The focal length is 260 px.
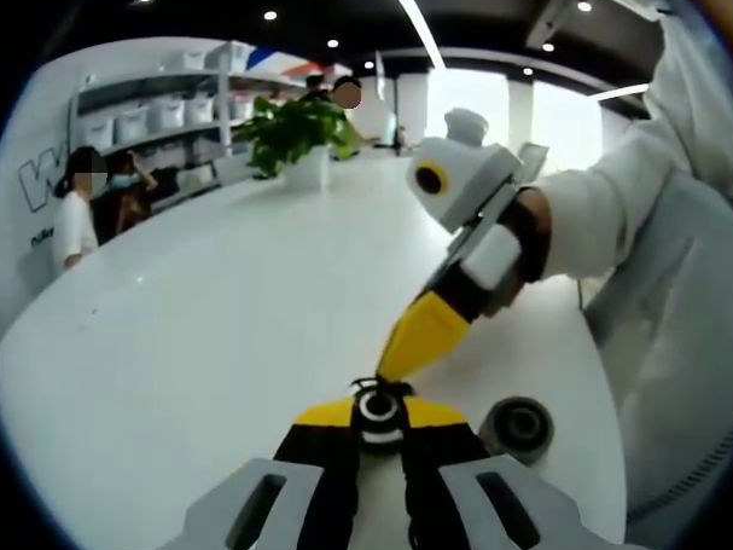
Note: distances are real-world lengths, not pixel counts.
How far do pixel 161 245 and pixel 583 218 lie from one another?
64.7 centimetres

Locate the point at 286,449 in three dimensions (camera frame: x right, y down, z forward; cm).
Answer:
(-2.5, 5.4, 6.4)

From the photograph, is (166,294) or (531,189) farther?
(166,294)

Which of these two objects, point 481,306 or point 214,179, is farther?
point 214,179

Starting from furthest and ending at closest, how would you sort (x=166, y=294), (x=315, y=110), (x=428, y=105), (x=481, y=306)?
(x=428, y=105), (x=315, y=110), (x=166, y=294), (x=481, y=306)

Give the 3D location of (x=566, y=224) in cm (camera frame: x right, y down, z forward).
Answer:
(13.9, -3.6, 13.7)

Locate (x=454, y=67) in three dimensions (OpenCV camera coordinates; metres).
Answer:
(1.637, -3.970, 3.479)

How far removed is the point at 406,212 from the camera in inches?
18.29

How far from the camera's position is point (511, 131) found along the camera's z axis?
367.9 centimetres

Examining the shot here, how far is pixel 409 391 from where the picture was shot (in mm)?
127

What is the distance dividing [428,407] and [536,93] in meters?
5.491

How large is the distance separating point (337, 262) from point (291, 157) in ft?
1.566

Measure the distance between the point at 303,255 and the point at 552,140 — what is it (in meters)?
5.250

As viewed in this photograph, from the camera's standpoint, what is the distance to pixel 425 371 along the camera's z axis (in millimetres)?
157

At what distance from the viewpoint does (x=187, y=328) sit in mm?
196

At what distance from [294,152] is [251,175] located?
2.144 feet

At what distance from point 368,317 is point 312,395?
8.4 cm

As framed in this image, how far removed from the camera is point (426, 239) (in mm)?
347

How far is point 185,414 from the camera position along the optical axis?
0.120 metres

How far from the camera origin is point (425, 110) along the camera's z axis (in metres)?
4.142

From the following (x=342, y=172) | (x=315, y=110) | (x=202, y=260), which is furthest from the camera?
(x=342, y=172)

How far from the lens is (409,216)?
44.2 centimetres
